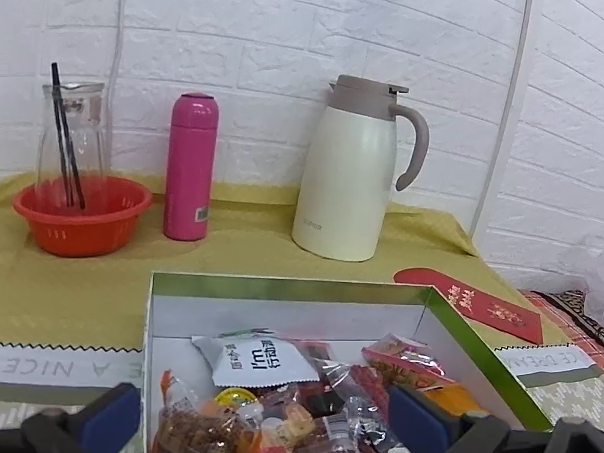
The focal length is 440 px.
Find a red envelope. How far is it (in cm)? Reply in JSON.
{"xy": [478, 303], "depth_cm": 57.1}
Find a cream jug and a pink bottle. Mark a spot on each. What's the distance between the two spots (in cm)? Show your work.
Cream jug: at (348, 173), depth ≈ 57.7 cm
Pink bottle: at (191, 167), depth ≈ 55.8 cm
Difference in the image plane ≈ 20.8 cm
Depth difference = 57.7 - 55.8 = 1.9 cm
Straight-line distance = √(difference in the image plane² + depth difference²) = √(20.8² + 1.9²) = 20.9 cm
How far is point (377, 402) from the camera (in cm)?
30.3
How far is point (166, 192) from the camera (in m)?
0.583
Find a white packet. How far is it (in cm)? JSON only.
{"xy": [259, 363], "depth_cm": 33.0}
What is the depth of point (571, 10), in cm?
59.8
